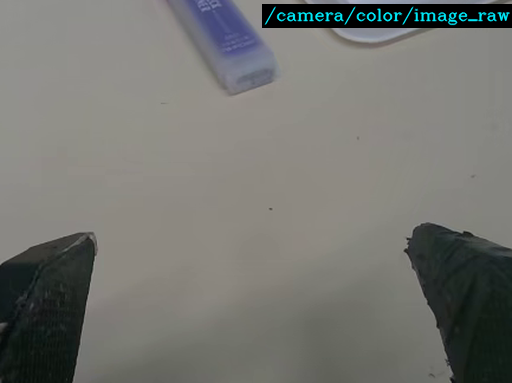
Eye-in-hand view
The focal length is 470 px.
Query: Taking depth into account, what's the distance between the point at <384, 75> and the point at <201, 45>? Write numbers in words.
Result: eighty-four millimetres
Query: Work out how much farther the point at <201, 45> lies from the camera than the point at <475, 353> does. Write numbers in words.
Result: one hundred thirty-nine millimetres
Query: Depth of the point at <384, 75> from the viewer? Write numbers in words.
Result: two hundred fourteen millimetres
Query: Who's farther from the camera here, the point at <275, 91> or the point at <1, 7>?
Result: the point at <1, 7>
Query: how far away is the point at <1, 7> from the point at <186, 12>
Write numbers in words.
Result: one hundred twelve millimetres
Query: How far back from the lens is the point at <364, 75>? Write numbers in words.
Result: two hundred fourteen millimetres
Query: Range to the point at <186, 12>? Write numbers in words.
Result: two hundred twenty-seven millimetres
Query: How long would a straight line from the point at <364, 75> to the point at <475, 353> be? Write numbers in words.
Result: one hundred fifty-five millimetres
